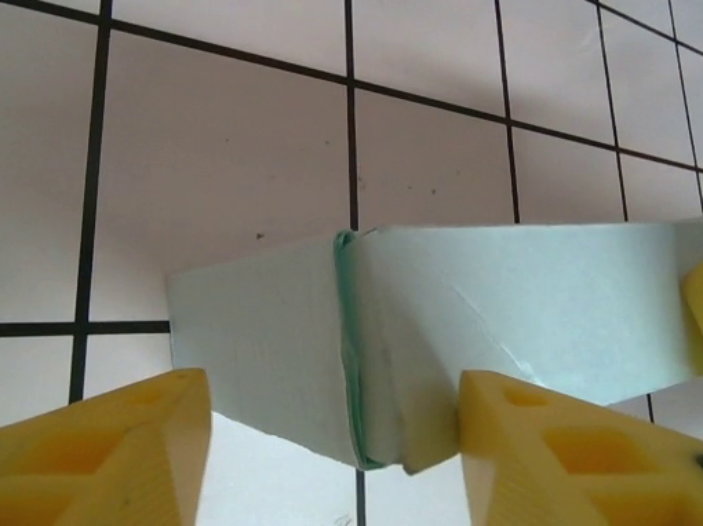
<question>Which way should you move, and how far in each direction, so you point directly at the box at (505, 320)? In mm, please.</question>
<answer>34 right and 5 up</answer>
<question>How much does the wrist need to advance for the fingertips to be even with the box at (505, 320)? In mm, please.</question>
<answer>15</answer>
